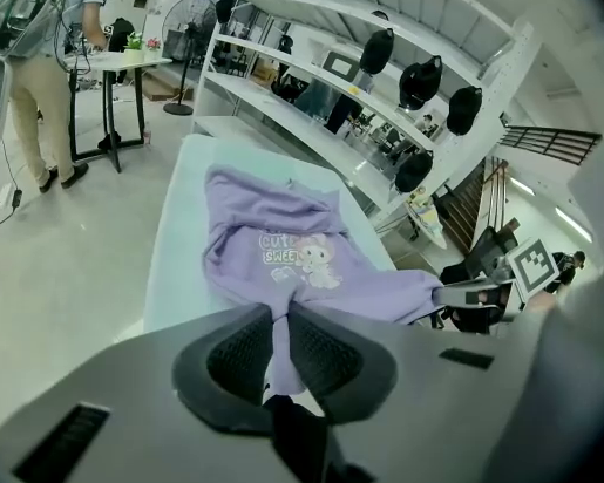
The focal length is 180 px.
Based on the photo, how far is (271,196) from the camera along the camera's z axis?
1.206 feet

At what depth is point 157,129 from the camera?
1.192m

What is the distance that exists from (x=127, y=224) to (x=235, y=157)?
0.827 metres

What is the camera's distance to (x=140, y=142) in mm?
956

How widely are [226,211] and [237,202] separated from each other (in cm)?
3.8

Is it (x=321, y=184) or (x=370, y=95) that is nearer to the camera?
(x=321, y=184)

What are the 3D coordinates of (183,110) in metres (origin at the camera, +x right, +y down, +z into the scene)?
(-1.457, -1.636, 1.542)

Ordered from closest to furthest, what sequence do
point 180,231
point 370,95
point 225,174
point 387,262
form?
1. point 180,231
2. point 225,174
3. point 387,262
4. point 370,95

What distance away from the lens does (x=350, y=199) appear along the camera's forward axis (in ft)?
2.160

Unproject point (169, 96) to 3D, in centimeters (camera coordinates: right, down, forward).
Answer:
(-180.2, -200.5, 153.4)

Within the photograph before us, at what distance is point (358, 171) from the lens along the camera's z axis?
1.107 m

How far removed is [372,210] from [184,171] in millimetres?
1613

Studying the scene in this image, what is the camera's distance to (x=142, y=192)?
83.7 centimetres

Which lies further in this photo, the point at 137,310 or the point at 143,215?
the point at 143,215

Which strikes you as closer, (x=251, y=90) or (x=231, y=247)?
(x=231, y=247)

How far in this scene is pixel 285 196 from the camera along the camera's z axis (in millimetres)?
373

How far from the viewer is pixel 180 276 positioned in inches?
8.92

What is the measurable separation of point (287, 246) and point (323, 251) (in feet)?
0.297

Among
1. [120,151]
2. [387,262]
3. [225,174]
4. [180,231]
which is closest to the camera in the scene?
[180,231]

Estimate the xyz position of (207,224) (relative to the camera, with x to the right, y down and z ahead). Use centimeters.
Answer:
(-17.7, -2.9, 29.8)

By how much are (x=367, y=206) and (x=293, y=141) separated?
1040mm

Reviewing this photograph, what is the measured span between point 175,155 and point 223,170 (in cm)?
134.8

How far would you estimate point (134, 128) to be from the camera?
104.3 centimetres
